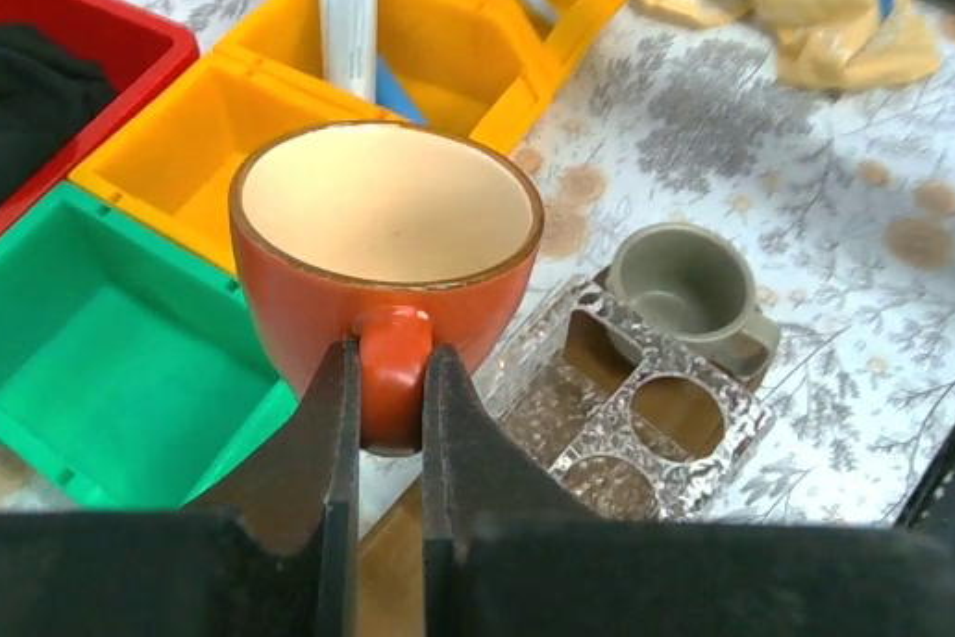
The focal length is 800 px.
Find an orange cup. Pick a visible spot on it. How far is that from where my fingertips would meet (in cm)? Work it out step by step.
Where the fingertips would meet: pixel (399, 361), depth ≈ 14.9 cm
Orange cup: pixel (387, 215), depth ≈ 17.7 cm
Ahead = object depth - fingertip depth = 17.7 - 14.9 = 2.8 cm
Right of the fingertips ≈ -0.3 cm
Down from the fingertips ≈ -2.9 cm
Distance = √(ahead² + right² + down²) = √(2.8² + (-0.3)² + (-2.9)²) = 4.0 cm
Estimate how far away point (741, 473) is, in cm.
40.2
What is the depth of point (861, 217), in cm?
48.9
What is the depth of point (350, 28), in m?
0.51
